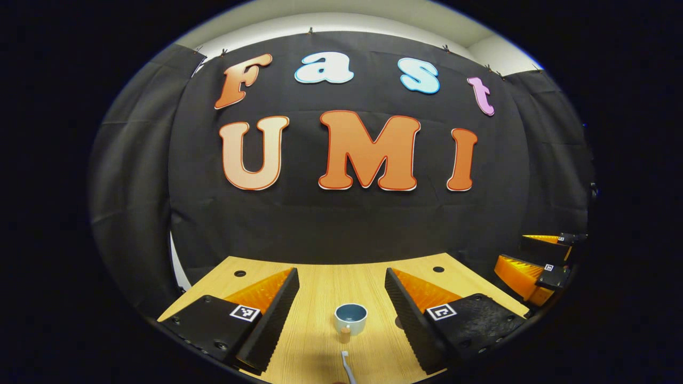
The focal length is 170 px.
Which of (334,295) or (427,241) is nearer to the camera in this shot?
(334,295)

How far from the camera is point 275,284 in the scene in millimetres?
112

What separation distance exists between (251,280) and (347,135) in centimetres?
76.1

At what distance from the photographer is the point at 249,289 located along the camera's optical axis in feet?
0.312

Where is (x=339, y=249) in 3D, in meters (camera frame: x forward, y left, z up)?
(0.715, 0.007, -0.272)

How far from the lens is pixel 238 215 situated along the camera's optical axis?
2.154 feet

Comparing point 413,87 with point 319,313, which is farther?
point 413,87

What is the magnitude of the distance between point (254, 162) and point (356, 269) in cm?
67.7

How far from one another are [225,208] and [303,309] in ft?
1.877

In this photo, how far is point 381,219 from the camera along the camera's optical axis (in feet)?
2.272

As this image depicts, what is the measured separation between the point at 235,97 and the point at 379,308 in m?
1.125

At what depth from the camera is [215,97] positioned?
531 mm

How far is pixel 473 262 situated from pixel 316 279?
941 millimetres

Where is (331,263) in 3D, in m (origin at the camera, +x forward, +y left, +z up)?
(0.732, 0.044, -0.360)

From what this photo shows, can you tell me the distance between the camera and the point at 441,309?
0.206ft

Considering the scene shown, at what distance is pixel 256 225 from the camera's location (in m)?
0.672

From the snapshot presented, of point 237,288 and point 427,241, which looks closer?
point 237,288

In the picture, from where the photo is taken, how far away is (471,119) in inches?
24.57

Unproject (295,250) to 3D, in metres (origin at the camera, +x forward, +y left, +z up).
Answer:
(0.710, 0.201, -0.283)

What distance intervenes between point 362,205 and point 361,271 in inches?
13.24

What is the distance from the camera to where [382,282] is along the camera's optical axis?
58.8cm
